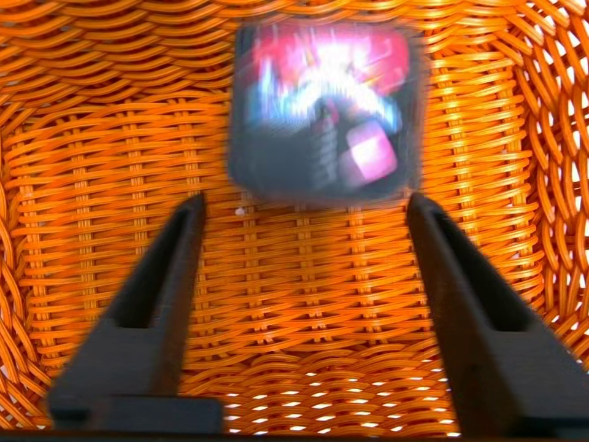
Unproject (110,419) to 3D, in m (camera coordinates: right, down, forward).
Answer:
(-0.028, 0.030, 0.058)

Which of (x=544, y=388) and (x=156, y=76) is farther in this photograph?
(x=156, y=76)

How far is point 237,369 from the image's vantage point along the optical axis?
0.168 m

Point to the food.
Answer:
(326,110)

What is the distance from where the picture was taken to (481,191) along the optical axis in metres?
0.177

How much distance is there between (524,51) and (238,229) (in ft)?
0.464

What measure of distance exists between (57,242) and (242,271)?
0.081 m

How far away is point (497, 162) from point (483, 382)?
0.409 ft

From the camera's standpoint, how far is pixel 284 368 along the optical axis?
0.167 m

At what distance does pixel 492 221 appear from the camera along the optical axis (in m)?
0.177

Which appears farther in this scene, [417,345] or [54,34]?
[417,345]

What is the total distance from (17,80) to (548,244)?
225 millimetres

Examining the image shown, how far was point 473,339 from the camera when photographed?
0.276 feet

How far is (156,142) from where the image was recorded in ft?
0.552

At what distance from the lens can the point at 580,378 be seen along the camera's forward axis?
7.2 cm

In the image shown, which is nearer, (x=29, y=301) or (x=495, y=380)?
(x=495, y=380)

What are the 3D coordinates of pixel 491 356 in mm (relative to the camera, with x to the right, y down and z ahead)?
(37, 26, 76)

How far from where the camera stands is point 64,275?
0.546 feet
